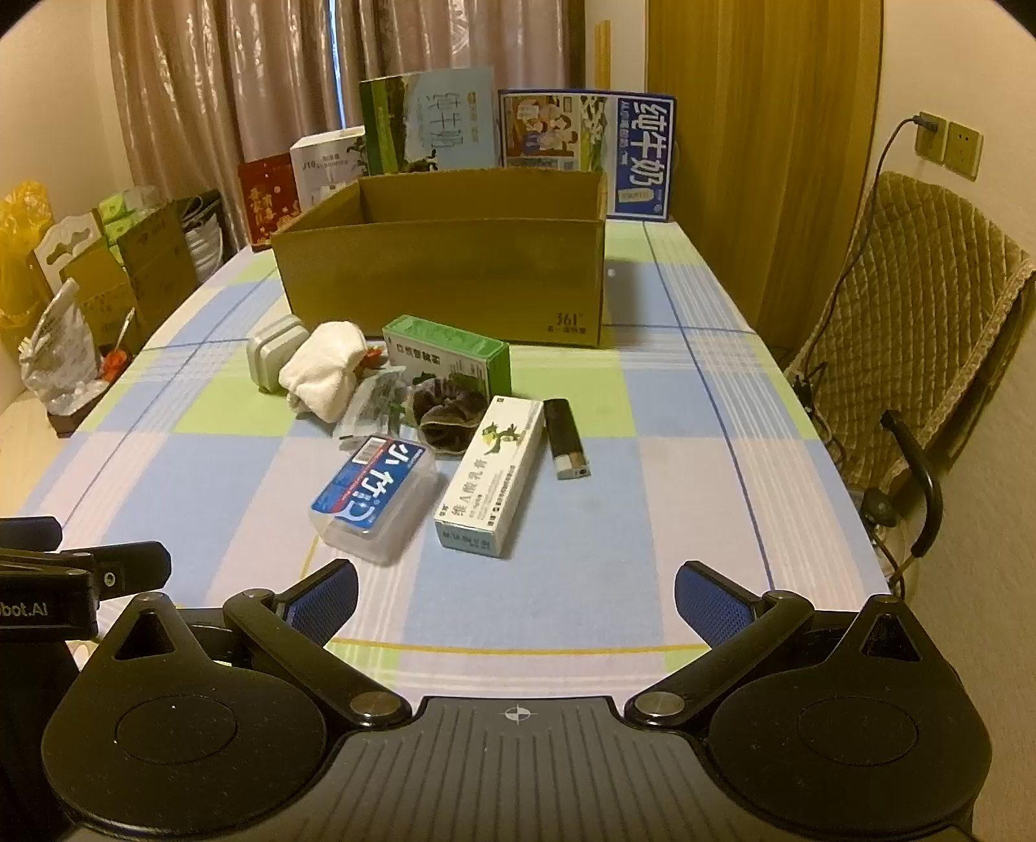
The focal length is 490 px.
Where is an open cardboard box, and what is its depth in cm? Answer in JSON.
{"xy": [447, 278], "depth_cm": 43.3}
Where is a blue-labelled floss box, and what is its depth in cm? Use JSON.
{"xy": [375, 498], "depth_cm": 29.2}
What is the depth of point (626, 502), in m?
0.325
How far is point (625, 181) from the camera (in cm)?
69.8
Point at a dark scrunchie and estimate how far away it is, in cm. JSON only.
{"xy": [447, 414], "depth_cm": 34.1}
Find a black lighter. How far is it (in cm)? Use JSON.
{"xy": [566, 437], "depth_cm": 36.1}
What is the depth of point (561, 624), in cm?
26.1
